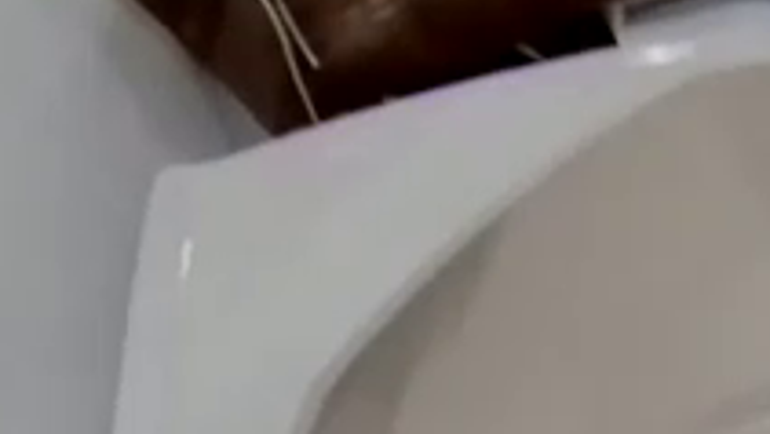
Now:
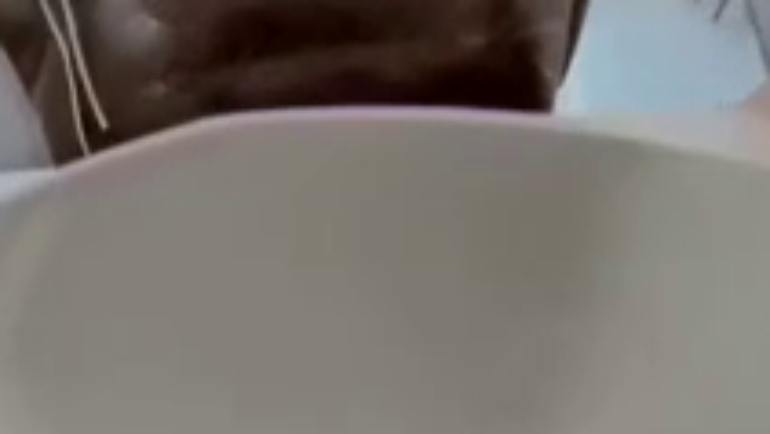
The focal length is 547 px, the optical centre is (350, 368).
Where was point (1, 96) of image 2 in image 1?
[179, 69]
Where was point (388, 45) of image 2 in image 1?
out of view
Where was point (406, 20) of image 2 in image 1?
out of view
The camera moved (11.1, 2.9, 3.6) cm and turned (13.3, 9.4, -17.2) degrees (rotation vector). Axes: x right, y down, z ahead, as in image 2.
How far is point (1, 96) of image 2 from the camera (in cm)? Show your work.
Match in image 1: (179, 69)
Lens distortion: too large to triangulate
Depth by eye ≈ 29.1 cm
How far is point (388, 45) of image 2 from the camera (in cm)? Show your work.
Match in image 1: out of view, so can't triangulate
Depth by eye ≈ 25.4 cm
